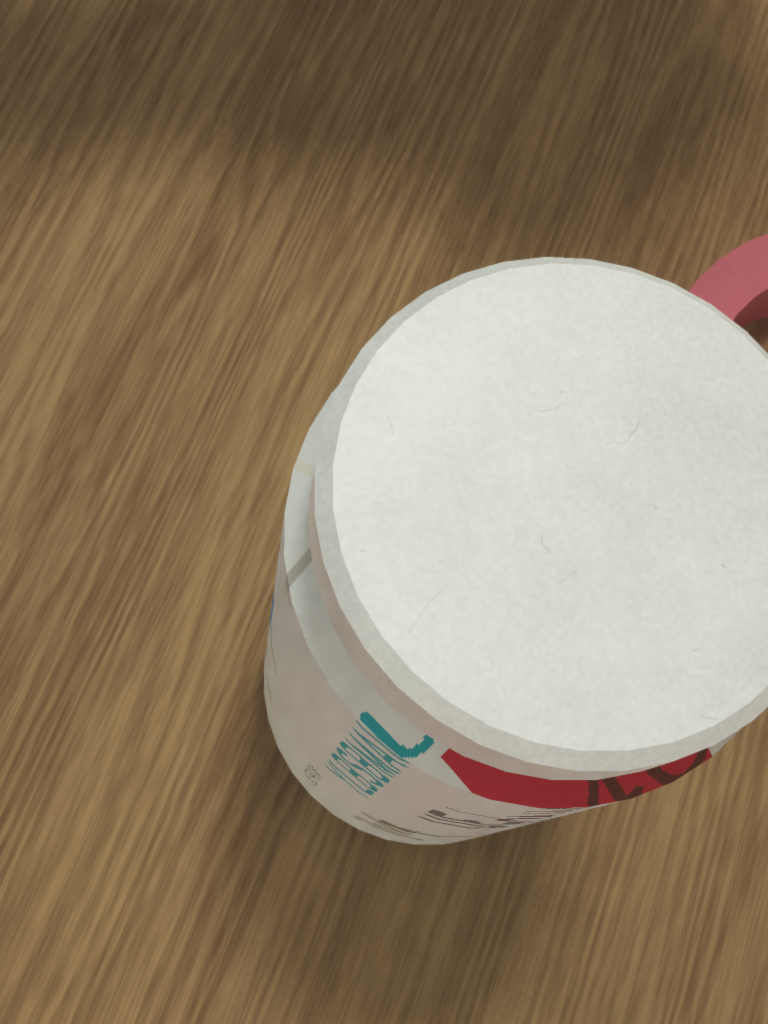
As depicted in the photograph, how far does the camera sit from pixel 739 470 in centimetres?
14.9

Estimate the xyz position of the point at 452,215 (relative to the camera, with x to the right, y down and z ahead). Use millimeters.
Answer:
(17, -74, 310)

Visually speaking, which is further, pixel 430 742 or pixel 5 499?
pixel 5 499

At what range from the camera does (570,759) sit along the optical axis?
0.137m

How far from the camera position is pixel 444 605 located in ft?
0.458

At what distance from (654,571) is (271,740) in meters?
0.141

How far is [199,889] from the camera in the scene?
25.6cm

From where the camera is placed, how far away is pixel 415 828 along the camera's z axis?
216 millimetres

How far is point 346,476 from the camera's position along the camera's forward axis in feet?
0.469

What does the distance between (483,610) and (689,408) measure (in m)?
0.037

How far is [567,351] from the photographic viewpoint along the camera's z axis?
0.151m

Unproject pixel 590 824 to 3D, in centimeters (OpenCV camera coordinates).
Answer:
(4.5, 6.8, 26.9)

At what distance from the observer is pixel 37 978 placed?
0.247 metres

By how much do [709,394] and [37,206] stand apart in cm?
20.0

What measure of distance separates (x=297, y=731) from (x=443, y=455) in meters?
0.084

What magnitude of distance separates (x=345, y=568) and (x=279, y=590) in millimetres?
38

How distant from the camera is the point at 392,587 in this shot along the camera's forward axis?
0.140m

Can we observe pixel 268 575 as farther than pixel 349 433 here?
Yes

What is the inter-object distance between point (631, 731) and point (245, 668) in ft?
0.475

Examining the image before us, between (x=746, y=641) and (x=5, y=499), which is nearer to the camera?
(x=746, y=641)

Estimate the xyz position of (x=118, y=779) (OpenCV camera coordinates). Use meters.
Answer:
(-0.056, 0.056, 0.260)
